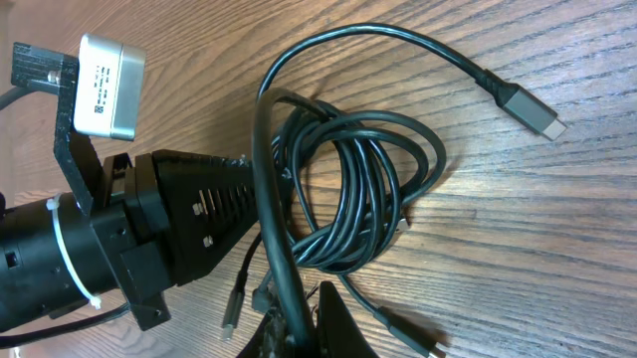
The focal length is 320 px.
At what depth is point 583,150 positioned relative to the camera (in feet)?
0.438

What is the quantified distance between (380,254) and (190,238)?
0.347 feet

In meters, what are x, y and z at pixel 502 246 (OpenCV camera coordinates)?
(0.088, 0.033, 0.152)

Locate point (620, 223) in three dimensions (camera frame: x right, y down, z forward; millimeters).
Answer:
(121, 18, 128)

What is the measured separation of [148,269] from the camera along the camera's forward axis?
146 mm

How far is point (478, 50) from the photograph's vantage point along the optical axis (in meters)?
0.156

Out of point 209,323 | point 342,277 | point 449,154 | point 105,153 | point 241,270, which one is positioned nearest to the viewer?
point 449,154

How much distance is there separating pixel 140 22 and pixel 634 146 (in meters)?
0.415

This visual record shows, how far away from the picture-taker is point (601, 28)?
0.130 metres

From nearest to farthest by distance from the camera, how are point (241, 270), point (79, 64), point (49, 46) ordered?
1. point (79, 64)
2. point (241, 270)
3. point (49, 46)

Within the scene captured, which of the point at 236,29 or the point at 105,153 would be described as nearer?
the point at 236,29

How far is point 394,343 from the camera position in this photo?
0.184 meters

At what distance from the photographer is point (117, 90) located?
13.9 cm

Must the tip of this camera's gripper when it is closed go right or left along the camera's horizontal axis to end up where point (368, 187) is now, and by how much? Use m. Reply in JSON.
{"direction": "right", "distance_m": 0.027}

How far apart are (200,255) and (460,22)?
7.11 inches

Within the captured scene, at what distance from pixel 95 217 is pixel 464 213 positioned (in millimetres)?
170

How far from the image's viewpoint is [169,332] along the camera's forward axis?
0.326 metres

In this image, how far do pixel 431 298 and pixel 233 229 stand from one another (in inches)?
4.57

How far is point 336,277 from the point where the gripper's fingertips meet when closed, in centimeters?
11.6

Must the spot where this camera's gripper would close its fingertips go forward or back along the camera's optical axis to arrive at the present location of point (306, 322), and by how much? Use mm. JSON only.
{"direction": "back", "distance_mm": 28}

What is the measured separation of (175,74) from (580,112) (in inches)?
12.19

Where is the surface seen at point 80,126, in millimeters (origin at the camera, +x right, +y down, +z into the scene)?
(-101, -22, 137)

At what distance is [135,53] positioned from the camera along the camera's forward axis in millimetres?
139

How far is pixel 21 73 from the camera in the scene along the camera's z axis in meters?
0.135

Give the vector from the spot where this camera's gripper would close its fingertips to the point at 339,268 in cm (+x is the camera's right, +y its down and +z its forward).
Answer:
(1.4, 1.7, 9.0)

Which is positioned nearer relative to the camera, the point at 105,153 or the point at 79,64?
the point at 79,64

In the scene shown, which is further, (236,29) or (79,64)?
(236,29)
